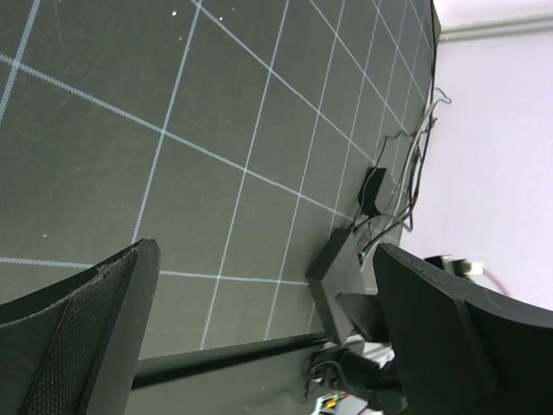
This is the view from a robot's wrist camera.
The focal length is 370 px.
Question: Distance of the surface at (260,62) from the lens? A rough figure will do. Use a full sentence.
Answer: Looking through the camera, the surface at (260,62) is about 0.36 m away.

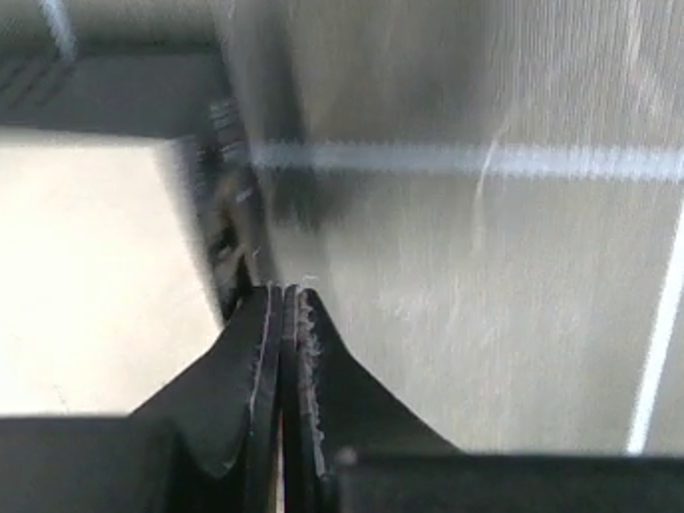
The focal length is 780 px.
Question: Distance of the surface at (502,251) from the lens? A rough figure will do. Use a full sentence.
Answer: Looking through the camera, the surface at (502,251) is about 0.15 m away.

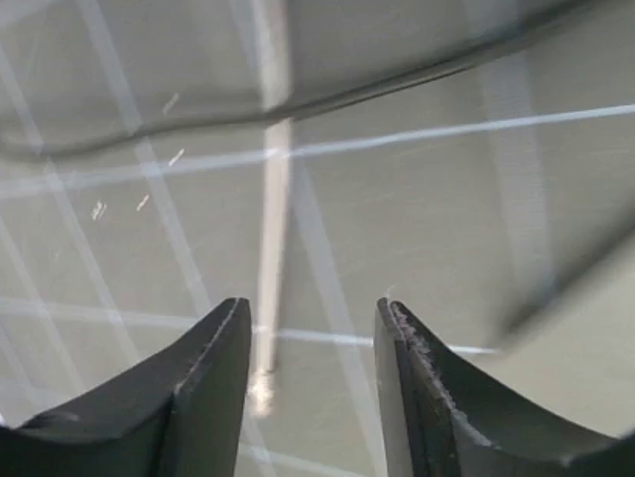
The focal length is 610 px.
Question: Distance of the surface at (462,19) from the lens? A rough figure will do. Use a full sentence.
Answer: Looking through the camera, the surface at (462,19) is about 0.22 m away.

